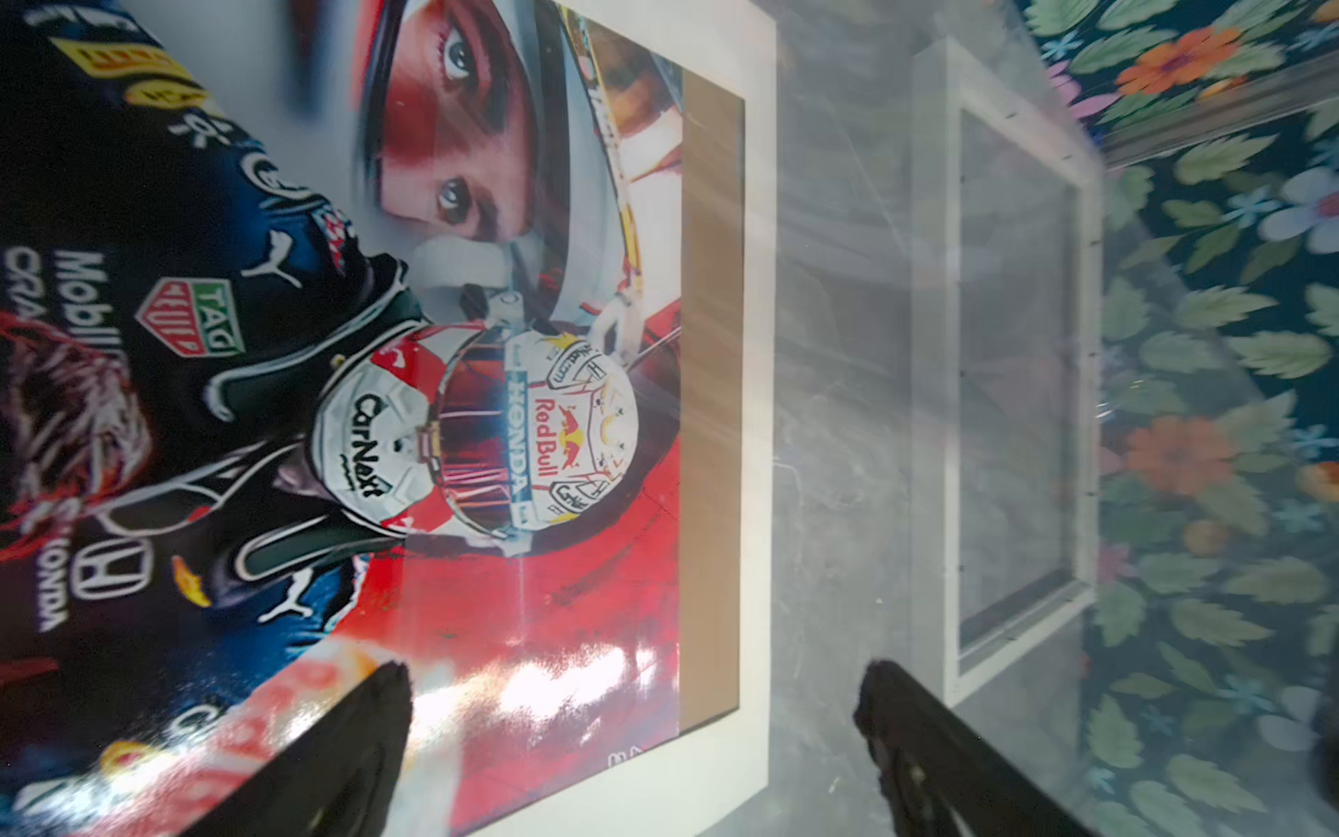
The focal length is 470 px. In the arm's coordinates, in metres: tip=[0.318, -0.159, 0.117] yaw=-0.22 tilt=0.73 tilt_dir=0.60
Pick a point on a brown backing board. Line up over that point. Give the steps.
Brown backing board: pixel (713, 109)
Spot straight below the gripper: (502, 577)
Error right in the picture ≈ 0.102 m
Error up in the picture ≈ 0.207 m
Picture right, in the arm's axes = (cos(yaw), sin(yaw)) = (cos(-0.22), sin(-0.22)) = (0.976, -0.218)
Picture up, in the arm's axes = (-sin(yaw), cos(yaw)) = (0.218, 0.976)
Move = error right * picture right + error up * picture up = 0.102 * (0.976, -0.218) + 0.207 * (0.218, 0.976) = (0.145, 0.180) m
Goal = tip + move = (0.318, -0.159) + (0.145, 0.180) = (0.463, 0.021) m
Length of the move = sqrt(0.145^2 + 0.180^2) = 0.231 m
Lined up before moving (within 0.02 m)? 0.231 >= 0.02, so no
